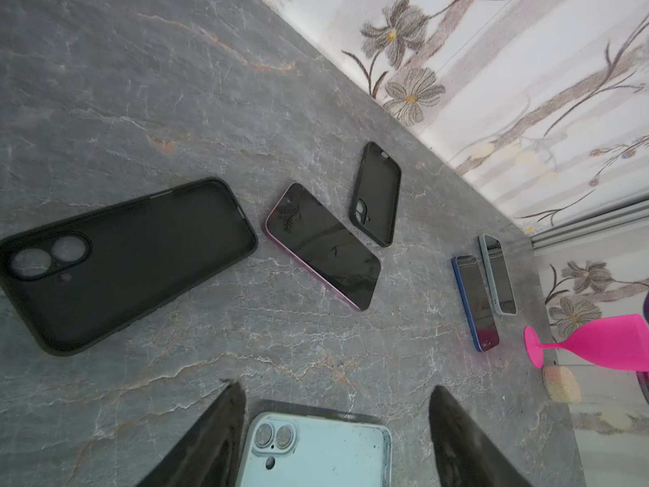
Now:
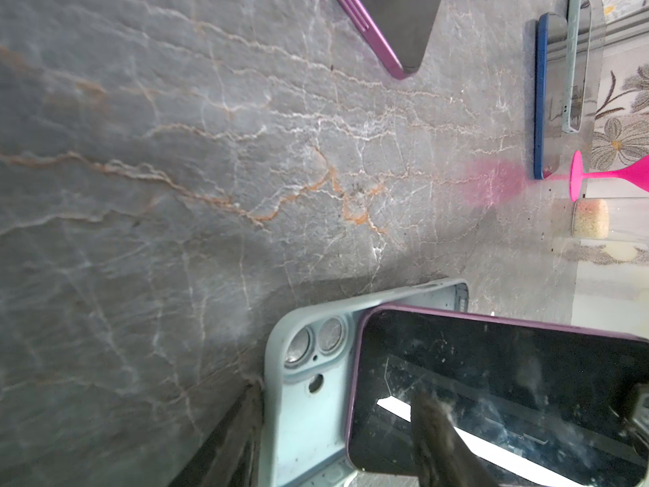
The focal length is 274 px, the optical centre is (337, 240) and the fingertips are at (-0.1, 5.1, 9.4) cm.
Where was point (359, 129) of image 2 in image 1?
[341, 336]
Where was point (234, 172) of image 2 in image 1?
[291, 358]
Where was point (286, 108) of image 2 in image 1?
[310, 332]
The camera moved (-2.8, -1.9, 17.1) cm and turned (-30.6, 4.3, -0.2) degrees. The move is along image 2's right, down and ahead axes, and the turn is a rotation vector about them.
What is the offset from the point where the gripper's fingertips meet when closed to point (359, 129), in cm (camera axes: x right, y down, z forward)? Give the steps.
Same point in image 1: (341, 336)
Lens distortion: small, but non-square pixels can throw off triangulation
Estimated depth ≈ 12.1 cm
Right of the camera ≈ 1.0 cm
Down from the camera ≈ -4.6 cm
Offset = (right, down, depth) − fingertips = (1.0, -4.6, 12.1) − (-0.1, 5.1, 9.4) = (1.1, -9.7, 2.7) cm
Would closing now pinch that exact spot? no
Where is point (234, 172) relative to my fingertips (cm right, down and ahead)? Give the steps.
Same point in image 1: (291, 358)
Lens distortion: small
With the camera's turn undone = (291, 358) rotated by (30.6, -4.3, 0.2) degrees = (273, 205)
Shift in x = 273 − 234 = 39 px
Pixels from centre = 273 − 337 = -64 px
Depth = (focal length × move right − pixels from centre × move ahead) ÷ shift = (274 × (-2.8) − (-64) × 17.1) ÷ 39 = (-767.2 − (-1094.4)) ÷ 39 = 327.2 ÷ 39 = 8.4 cm
Right of the camera = (x − centre x) × depth ÷ focal length = (234 − 337) × 8.4 ÷ 274 = -3.2 cm
Down from the camera = (y − centre y) × depth ÷ focal length = (172 − 240) × 8.4 ÷ 274 = -2.1 cm
Offset = (right, down, depth) − fingertips = (-3.2, -2.1, 8.4) − (-0.1, 5.1, 9.4) = (-3.1, -7.2, -1.0) cm
Would closing now pinch that exact spot? no
